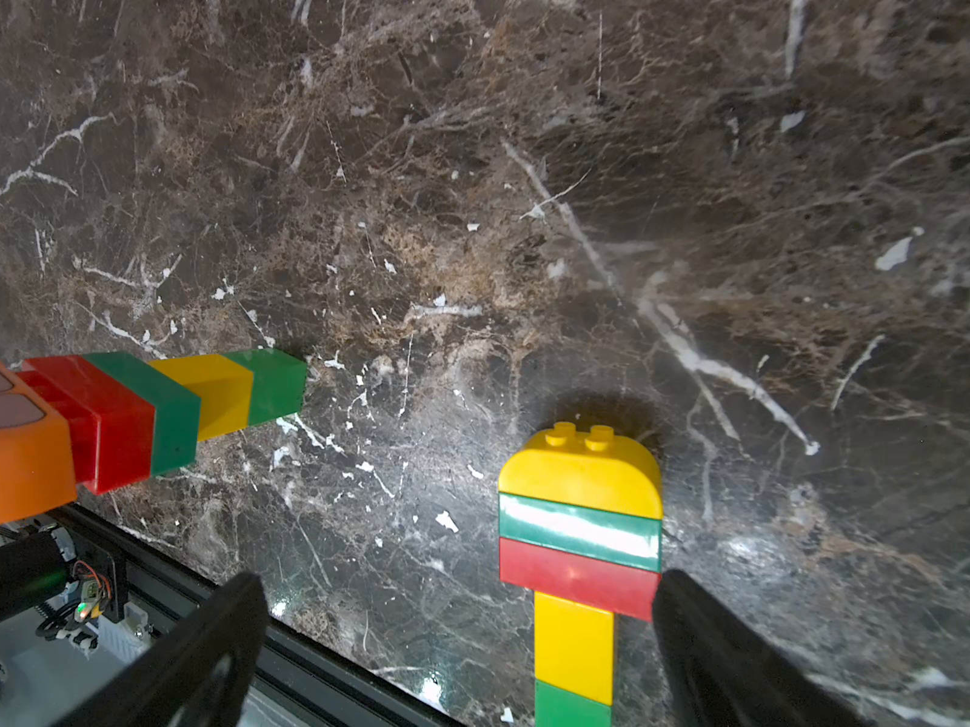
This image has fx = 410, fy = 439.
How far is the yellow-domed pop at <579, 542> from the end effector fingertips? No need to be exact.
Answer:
Approximately 3 inches
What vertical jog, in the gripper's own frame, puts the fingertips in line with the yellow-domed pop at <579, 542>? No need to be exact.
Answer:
Down: 2 inches
